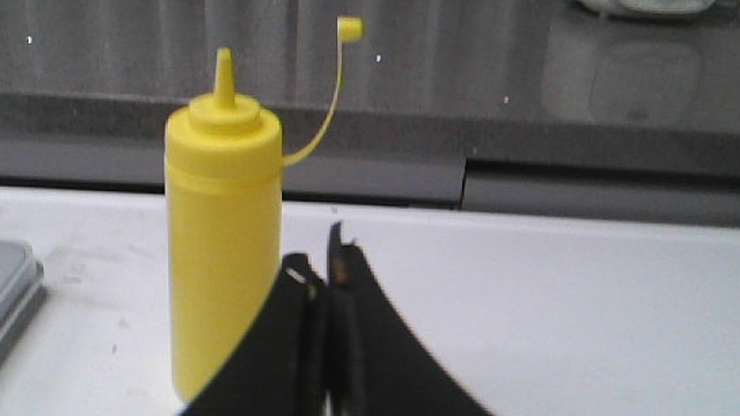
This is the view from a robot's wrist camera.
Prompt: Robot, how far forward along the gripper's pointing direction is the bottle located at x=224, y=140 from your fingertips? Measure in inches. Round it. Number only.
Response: 8

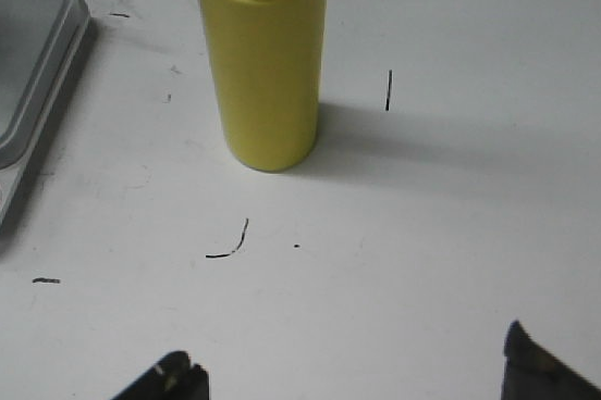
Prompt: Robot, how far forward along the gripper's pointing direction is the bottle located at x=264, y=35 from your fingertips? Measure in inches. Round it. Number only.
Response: 7

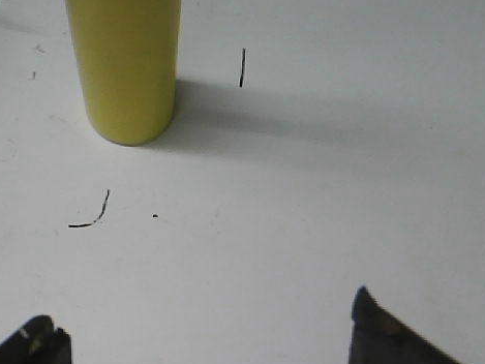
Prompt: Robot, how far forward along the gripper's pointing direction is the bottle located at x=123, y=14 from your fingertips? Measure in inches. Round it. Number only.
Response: 7

